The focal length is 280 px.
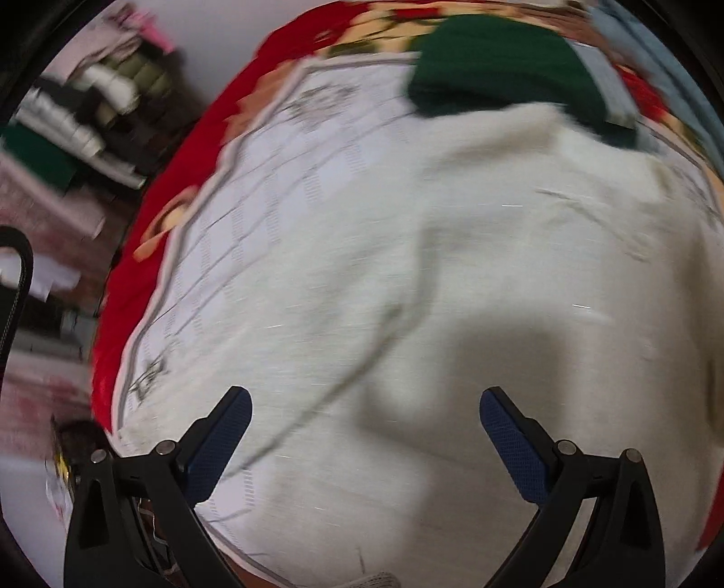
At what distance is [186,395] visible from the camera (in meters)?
0.25

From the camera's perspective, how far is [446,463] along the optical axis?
0.17 metres

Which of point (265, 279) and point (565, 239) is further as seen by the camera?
point (265, 279)

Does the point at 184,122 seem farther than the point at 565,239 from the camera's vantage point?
Yes

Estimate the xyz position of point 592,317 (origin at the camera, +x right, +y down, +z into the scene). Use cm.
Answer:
(18.3, 1.6, 16.3)

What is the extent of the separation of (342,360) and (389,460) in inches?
3.39

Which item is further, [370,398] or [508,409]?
[370,398]

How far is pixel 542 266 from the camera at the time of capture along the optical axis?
18.8cm

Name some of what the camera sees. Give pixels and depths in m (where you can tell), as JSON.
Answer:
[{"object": "dark green garment", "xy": [508, 68]}, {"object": "white patterned bedcover", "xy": [272, 218], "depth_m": 0.290}]

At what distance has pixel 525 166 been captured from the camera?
0.21m

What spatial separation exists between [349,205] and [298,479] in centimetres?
24.1

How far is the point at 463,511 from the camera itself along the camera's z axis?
0.15 metres

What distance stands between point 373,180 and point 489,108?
162 mm

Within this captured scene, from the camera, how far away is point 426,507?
0.508 ft

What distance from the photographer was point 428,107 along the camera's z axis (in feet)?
0.87

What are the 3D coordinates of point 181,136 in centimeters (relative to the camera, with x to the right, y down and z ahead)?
(-107.5, -96.0, 120.5)

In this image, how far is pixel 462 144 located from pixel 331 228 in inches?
5.43

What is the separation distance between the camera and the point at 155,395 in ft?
0.87
